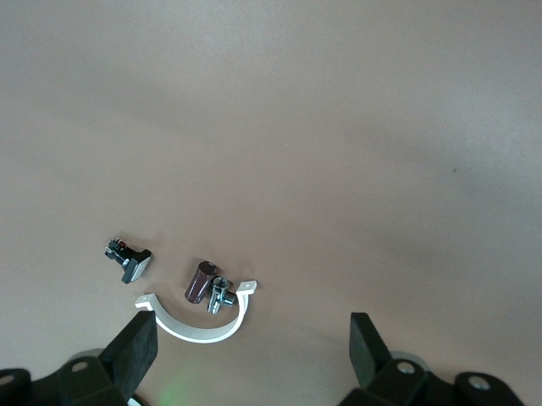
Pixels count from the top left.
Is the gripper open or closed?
The gripper is open.

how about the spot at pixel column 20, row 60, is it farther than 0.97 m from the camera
nope

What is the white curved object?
It looks like a C-shaped bracket or handle.

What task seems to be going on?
Picking up small parts

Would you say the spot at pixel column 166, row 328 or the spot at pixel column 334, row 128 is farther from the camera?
the spot at pixel column 166, row 328

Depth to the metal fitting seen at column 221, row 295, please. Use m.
0.489 m

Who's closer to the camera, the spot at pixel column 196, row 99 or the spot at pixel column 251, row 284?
the spot at pixel column 196, row 99

